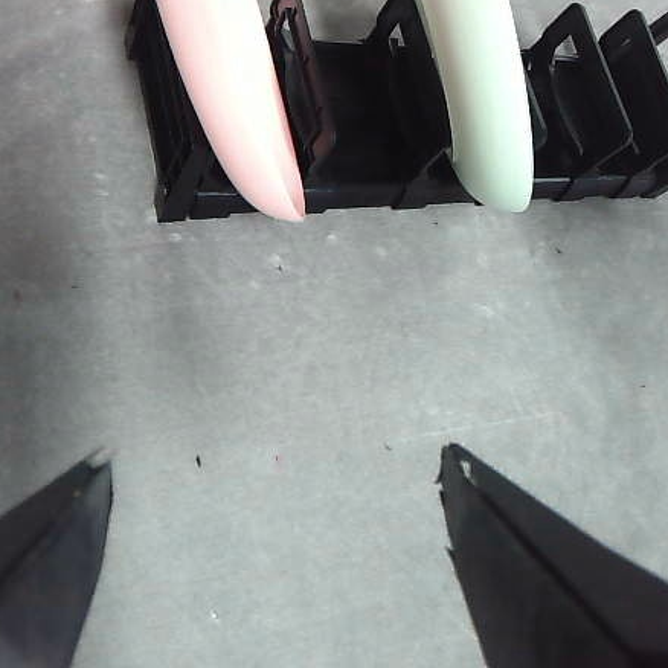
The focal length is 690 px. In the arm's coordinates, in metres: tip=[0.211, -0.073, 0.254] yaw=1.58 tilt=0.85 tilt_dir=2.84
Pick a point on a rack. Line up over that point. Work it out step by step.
Rack: pixel (359, 105)
Spot straight below the gripper: (117, 570)
Error right in the image ≈ 0.128 m
Error up in the image ≈ 0.288 m
Image right, in the arm's axes = (cos(yaw), sin(yaw)) = (cos(1.58), sin(1.58)) = (-0.009, 1.000)
Image up, in the arm's axes = (-sin(yaw), cos(yaw)) = (-1.000, -0.009)
Move = error right · image right + error up · image up = 0.128 · (-0.009, 1.000) + 0.288 · (-1.000, -0.009) = (-0.289, 0.125) m
Target = tip + move = (0.211, -0.073) + (-0.289, 0.125) = (-0.078, 0.052) m
Length of the move = √((-0.289)² + 0.125²) = 0.315 m
Lined up already (within 0.02 m)? 0.315 ≥ 0.02, so no
